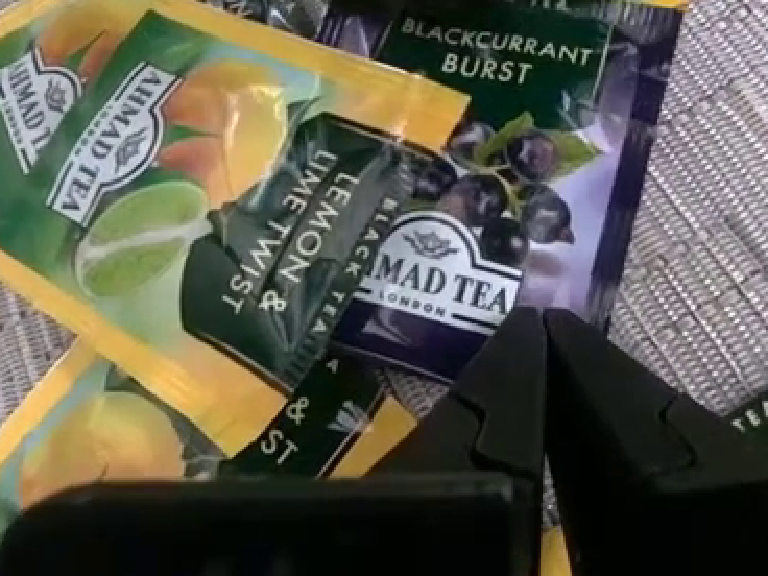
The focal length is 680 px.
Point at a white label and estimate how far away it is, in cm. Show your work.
Location: (113, 153)
Opposite edges: (67, 218), (168, 73)
Size in the image = √((168 − 67)² + (218 − 73)²) = 177 px
Physical size ≈ 3.2 cm
Distance = focal length × physical size / size in the image = 680 × 3.2 / 177 = 12.3 cm
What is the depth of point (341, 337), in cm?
10.5
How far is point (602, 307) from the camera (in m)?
0.10
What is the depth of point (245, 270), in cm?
11.0
